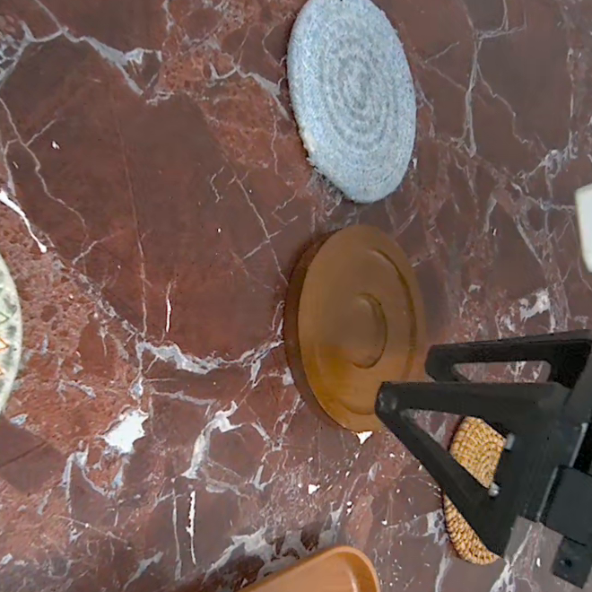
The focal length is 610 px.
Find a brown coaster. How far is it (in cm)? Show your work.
Pixel: (354, 300)
Endpoints: (336, 232), (375, 429)
Size in pixels = √((375 - 336)² + (429 - 232)²) = 201 px
True size ≈ 10.7 cm
Depth = focal length × true size / size in pixels = 610 × 10.7 / 201 = 32.5 cm
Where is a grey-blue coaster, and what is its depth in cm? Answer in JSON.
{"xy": [348, 71], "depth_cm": 33.7}
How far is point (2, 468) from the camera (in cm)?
22.8
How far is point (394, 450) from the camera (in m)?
0.374
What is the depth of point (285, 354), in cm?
31.7
